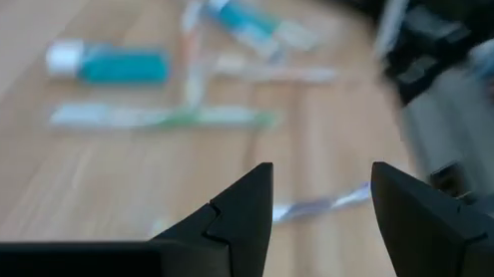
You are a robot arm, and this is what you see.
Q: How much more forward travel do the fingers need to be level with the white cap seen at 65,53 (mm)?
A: 157 mm
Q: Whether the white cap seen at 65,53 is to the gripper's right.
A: no
